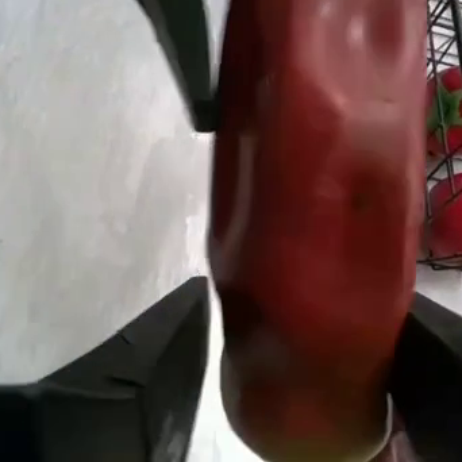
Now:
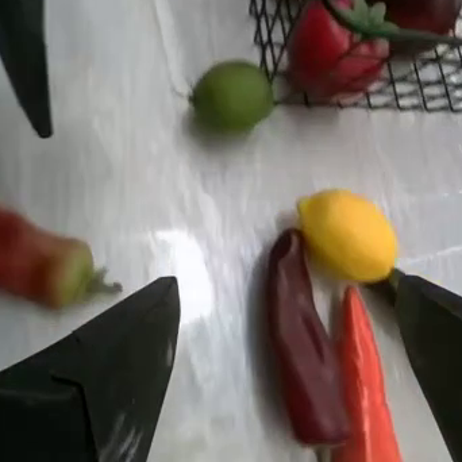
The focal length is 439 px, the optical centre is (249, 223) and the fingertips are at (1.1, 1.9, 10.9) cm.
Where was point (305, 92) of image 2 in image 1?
[431, 250]
